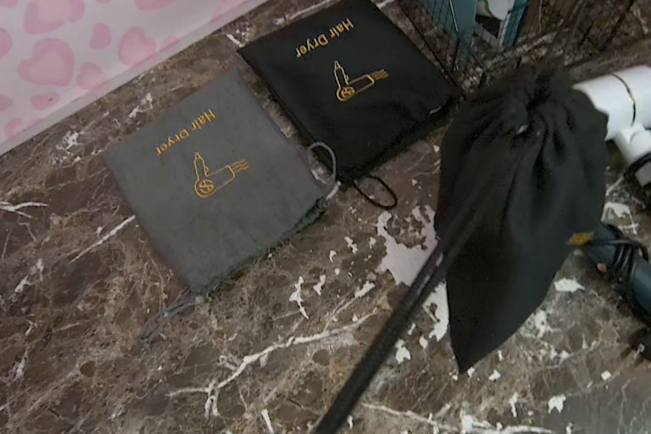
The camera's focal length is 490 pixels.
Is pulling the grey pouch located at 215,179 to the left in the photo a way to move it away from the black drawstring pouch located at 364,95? yes
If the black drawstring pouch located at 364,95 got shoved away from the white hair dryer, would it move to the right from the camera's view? no
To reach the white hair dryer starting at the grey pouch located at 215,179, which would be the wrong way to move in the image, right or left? left
